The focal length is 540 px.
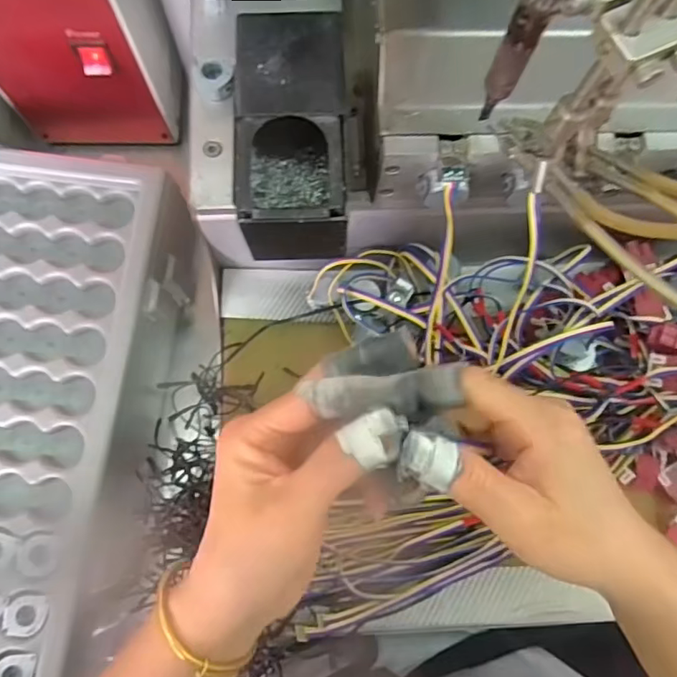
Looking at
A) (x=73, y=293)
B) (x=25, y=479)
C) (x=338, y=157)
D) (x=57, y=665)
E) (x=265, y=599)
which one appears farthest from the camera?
(x=73, y=293)

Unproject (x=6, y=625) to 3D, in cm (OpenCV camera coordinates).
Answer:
(-21.5, 18.5, 35.1)

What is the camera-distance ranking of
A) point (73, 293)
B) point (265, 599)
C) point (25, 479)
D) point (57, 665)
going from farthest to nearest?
point (73, 293), point (25, 479), point (57, 665), point (265, 599)

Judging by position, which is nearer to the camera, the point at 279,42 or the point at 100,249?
the point at 279,42

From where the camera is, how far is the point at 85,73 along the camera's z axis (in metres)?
0.396

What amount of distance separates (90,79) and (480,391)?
37.2cm

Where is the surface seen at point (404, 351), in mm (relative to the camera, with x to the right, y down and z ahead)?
(30, 6, 245)

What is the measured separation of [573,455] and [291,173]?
21.5cm

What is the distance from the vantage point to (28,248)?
42.2 centimetres

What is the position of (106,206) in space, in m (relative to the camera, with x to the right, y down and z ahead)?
(-0.185, -0.106, 0.433)

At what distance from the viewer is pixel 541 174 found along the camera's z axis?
7.47 inches

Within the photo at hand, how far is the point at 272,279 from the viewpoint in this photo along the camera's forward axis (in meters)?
0.426

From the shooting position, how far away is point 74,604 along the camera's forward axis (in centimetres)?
35.1

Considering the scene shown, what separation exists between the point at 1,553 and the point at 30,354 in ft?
0.445

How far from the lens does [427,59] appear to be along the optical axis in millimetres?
265

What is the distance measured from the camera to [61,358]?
0.394m

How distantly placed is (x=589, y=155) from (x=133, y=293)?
315mm

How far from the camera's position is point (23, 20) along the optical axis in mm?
355

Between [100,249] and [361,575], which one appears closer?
[361,575]

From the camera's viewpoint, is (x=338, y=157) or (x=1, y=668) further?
(x=1, y=668)

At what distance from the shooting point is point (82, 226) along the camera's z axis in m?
0.416

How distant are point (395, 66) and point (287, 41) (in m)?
0.057

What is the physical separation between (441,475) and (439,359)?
0.153 metres
